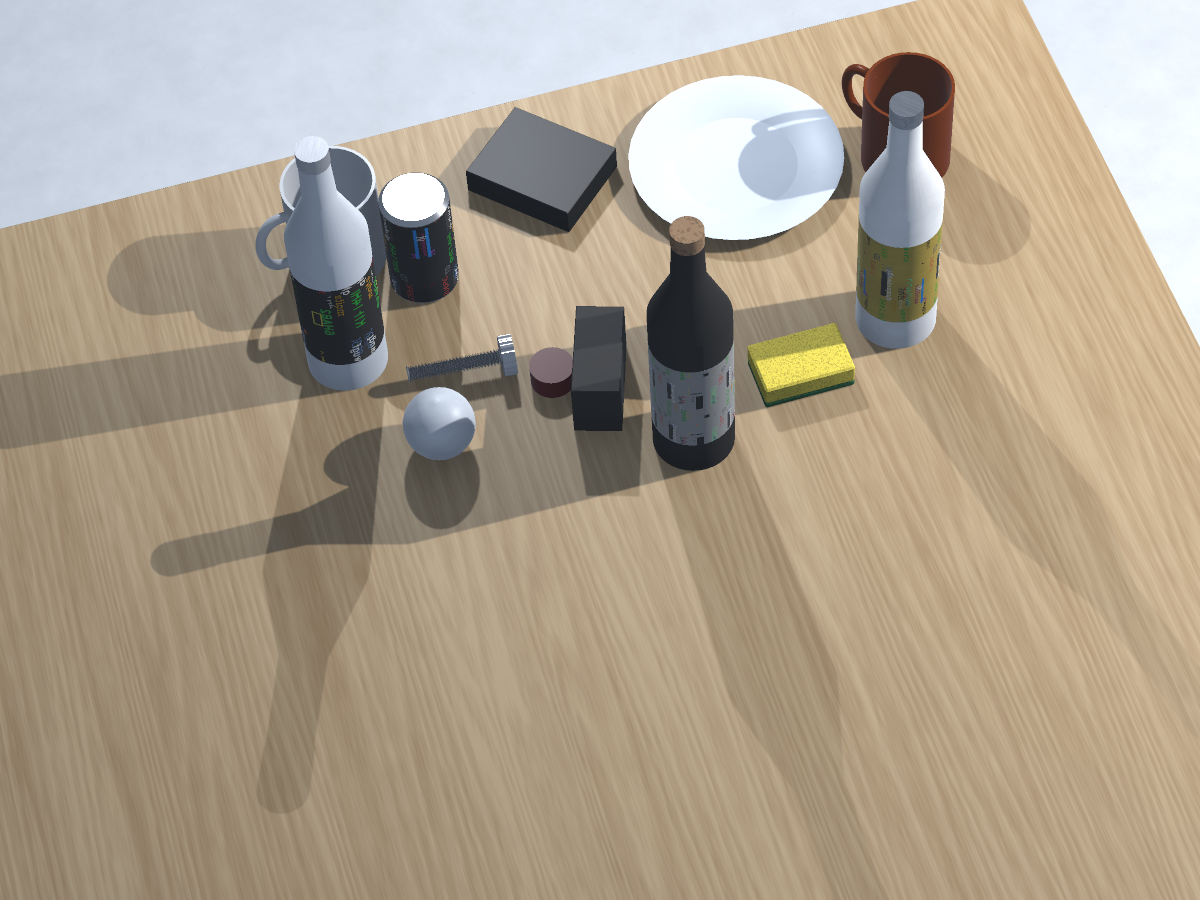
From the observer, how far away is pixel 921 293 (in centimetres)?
298.1

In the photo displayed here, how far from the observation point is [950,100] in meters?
3.077

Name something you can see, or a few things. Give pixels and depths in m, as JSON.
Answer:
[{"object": "bottle", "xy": [333, 277], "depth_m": 2.902}, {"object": "box", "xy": [541, 169], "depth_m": 3.147}]

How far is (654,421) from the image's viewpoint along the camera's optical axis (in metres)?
2.946

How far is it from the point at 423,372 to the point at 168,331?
0.259 m

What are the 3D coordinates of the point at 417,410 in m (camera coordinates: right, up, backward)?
(-0.166, 0.036, -2.946)

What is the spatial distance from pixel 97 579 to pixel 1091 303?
960 millimetres

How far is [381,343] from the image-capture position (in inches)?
118.98

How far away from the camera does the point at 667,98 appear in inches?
126.42

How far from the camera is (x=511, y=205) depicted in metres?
3.154

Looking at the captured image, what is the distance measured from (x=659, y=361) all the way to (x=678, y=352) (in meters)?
0.033

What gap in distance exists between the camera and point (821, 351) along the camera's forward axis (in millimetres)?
3008

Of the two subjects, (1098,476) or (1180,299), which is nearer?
(1098,476)

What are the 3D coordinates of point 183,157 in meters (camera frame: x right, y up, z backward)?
(-0.524, 0.368, -4.084)

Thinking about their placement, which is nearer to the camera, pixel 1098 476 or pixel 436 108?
pixel 1098 476

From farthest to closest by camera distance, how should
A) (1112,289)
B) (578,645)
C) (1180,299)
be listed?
(1180,299) > (1112,289) > (578,645)

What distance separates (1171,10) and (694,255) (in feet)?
5.239

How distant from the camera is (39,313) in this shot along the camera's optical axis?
3.108 meters
